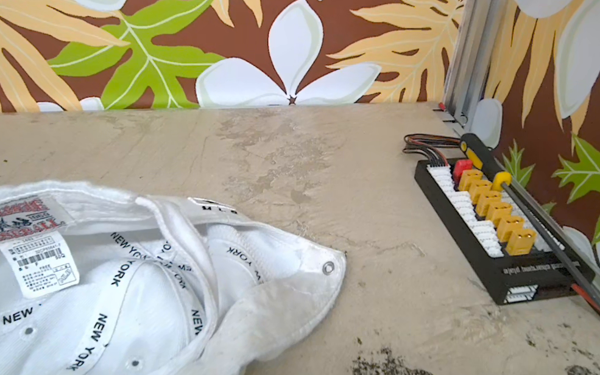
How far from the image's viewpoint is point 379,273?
281 millimetres

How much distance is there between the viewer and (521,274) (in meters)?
0.26

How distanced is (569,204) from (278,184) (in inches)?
11.10

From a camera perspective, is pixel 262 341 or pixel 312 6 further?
pixel 312 6

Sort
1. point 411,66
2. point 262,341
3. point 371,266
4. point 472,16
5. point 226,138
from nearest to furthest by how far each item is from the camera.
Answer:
point 262,341
point 371,266
point 226,138
point 472,16
point 411,66

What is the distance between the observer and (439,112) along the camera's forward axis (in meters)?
0.53

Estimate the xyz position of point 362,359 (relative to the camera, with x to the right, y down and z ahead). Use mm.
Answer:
(35, 89, 231)

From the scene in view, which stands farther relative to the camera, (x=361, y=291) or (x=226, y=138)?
(x=226, y=138)

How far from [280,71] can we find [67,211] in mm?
339

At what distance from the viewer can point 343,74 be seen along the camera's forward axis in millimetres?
514

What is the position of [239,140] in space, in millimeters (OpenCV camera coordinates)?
(-59, -44, 409)

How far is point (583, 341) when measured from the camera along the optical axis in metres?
0.24

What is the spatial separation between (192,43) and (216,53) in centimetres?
2.8

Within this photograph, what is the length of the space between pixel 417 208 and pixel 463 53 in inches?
10.32

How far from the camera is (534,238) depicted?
278 mm

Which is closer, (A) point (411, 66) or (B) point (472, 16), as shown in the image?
(B) point (472, 16)

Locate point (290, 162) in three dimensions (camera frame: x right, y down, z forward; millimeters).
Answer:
(-9, -22, 383)

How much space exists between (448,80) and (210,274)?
44.7 centimetres

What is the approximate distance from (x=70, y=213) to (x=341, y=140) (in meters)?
0.27

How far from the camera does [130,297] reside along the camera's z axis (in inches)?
9.28

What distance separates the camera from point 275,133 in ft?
1.40

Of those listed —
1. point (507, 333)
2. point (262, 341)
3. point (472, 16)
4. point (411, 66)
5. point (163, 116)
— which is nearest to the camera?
point (262, 341)

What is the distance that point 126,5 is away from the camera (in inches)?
17.11
